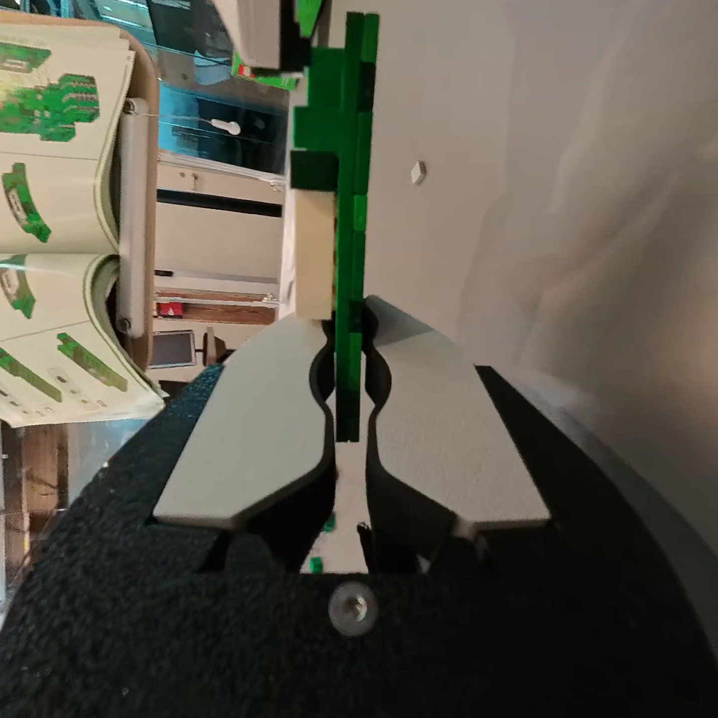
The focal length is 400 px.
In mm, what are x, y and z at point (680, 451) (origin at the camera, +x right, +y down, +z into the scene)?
(69, 19, 91)

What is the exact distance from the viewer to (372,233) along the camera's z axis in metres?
0.250

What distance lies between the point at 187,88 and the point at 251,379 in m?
4.221

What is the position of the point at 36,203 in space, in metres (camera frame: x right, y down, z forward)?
(-0.275, -0.133, 0.326)

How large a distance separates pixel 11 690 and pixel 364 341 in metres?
0.097

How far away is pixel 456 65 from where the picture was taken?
16.5 centimetres

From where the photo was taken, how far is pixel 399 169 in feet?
0.704

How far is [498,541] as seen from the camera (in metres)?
0.064

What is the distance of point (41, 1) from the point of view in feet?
12.977

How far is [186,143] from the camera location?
3322 millimetres

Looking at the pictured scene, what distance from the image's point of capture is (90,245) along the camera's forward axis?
34.8 centimetres

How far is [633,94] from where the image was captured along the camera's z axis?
0.318 ft

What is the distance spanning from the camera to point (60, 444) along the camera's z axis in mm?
3718

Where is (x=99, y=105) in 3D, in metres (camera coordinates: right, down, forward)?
(-0.222, -0.216, 0.321)

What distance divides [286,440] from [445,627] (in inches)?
1.56

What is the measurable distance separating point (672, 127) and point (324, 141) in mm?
79

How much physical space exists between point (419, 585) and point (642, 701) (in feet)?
0.081
